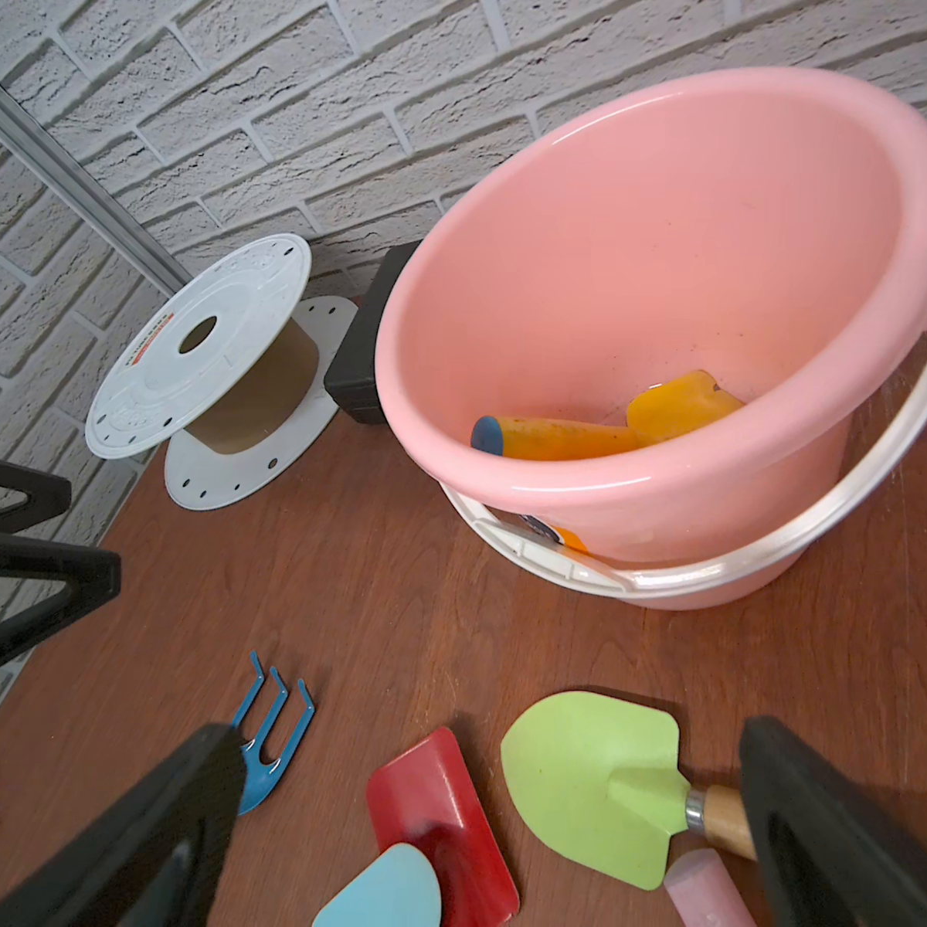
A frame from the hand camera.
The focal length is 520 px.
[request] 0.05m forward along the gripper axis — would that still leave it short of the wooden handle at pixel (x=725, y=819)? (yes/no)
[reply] yes
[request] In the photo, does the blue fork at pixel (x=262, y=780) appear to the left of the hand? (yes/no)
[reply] yes
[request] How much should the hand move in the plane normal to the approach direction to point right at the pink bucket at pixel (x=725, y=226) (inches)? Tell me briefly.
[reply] Move the gripper 4.5in right and 2.7in up.
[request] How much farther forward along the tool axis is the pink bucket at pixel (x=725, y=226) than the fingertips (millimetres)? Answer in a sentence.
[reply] Moving straight along its axis, the tool tip reaches the level of the pink bucket at pixel (x=725, y=226) after 219mm.
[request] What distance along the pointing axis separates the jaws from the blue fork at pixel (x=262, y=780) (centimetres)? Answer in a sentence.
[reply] The forward offset of the blue fork at pixel (x=262, y=780) from the gripper's fingertips along the gripper's pointing direction is 16.9cm.
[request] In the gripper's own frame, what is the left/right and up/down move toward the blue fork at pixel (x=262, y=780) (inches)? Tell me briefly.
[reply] You'd move 6.5in left and 10.4in down.
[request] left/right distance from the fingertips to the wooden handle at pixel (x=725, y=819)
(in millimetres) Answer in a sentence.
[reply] The left/right displacement of the wooden handle at pixel (x=725, y=819) relative to the tool tip is 99mm right.
